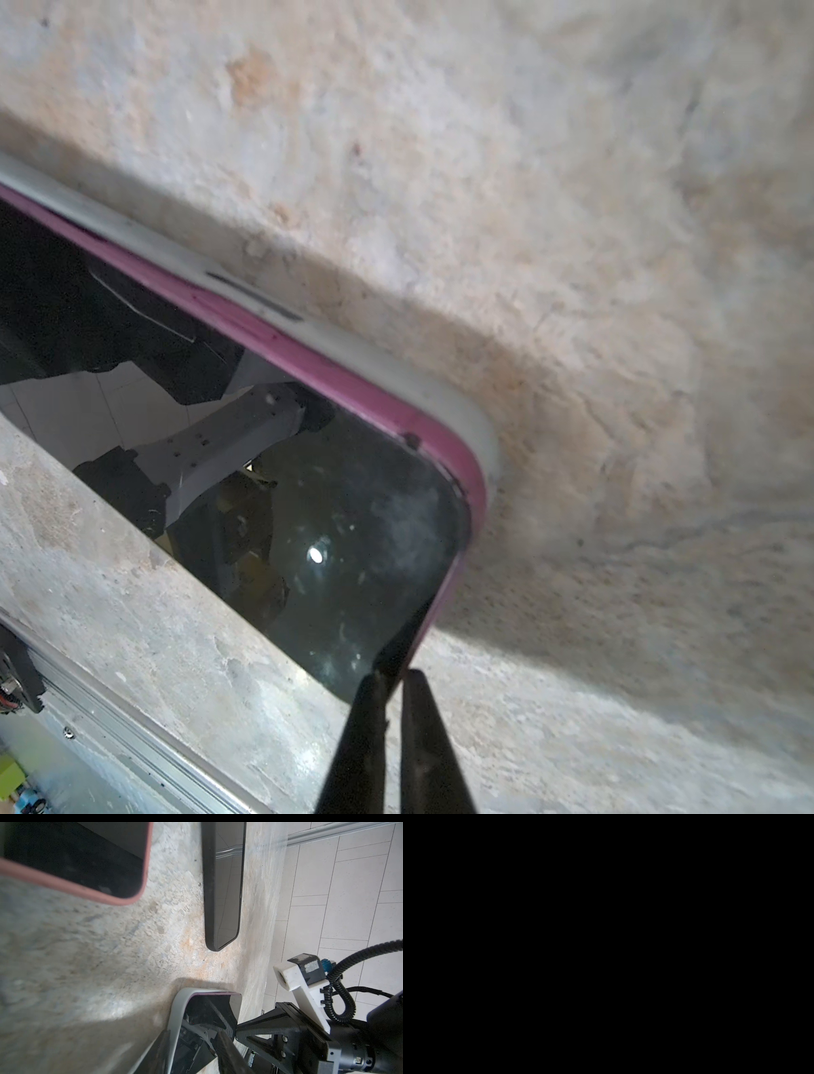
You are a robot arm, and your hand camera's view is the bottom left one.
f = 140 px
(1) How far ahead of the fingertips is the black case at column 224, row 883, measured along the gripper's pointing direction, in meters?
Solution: Roughly 0.085 meters ahead of the tips.
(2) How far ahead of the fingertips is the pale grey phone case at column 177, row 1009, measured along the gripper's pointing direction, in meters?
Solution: Roughly 0.015 meters ahead of the tips.
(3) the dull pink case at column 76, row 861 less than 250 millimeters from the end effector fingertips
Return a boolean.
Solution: true
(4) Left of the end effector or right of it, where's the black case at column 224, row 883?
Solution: Right, as far as I can tell.
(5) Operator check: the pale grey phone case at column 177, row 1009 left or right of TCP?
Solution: Hmm, left.
